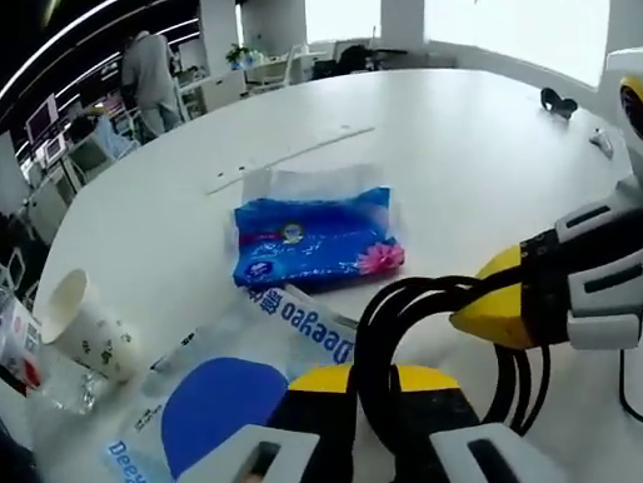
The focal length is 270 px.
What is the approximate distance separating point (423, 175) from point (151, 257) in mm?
339

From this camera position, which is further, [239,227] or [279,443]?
[239,227]

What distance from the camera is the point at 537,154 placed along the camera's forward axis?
33.3 cm

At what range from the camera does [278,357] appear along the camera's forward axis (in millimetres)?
161

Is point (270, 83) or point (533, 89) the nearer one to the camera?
point (533, 89)

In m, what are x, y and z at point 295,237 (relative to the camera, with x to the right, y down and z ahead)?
(-0.021, -0.004, 0.218)

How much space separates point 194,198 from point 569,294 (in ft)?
1.297

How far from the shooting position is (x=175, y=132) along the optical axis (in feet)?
2.255

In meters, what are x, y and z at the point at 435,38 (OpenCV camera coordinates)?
(1.022, -2.068, 1.885)

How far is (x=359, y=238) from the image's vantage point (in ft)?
0.693

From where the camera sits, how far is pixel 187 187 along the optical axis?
37.2cm

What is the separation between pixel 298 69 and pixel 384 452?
315.7 centimetres

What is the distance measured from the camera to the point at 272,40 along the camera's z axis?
162.45 inches

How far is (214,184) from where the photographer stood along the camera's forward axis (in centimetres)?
35.7

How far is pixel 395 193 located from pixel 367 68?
99.21 inches

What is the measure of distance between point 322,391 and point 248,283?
125mm

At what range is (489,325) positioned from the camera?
3.74 inches

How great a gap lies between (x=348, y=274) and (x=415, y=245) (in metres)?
0.070

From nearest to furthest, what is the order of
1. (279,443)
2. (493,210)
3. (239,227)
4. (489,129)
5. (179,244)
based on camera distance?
1. (279,443)
2. (239,227)
3. (493,210)
4. (179,244)
5. (489,129)

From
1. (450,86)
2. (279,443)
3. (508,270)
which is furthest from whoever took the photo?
(450,86)

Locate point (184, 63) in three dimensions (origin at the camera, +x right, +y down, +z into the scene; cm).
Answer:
(-293.6, -354.9, 392.2)

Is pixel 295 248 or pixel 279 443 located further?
pixel 295 248

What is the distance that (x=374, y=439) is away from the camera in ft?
0.383
